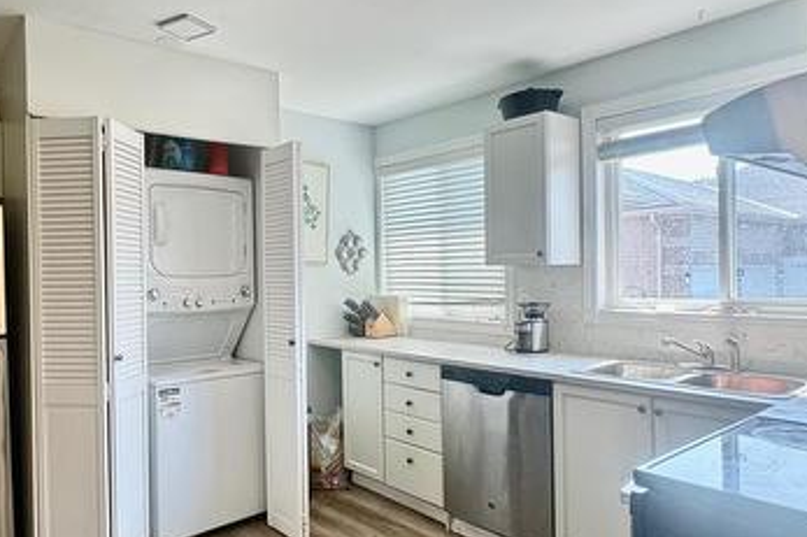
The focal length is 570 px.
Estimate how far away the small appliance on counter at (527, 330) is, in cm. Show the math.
Endpoints: (530, 301), (530, 353)
Actual span ≈ 29.0 cm
Span in pixels = 353 - 301 = 52 px
Depth = focal length × actual span / span in pixels = 570 × 29.0 / 52 = 317.9 cm
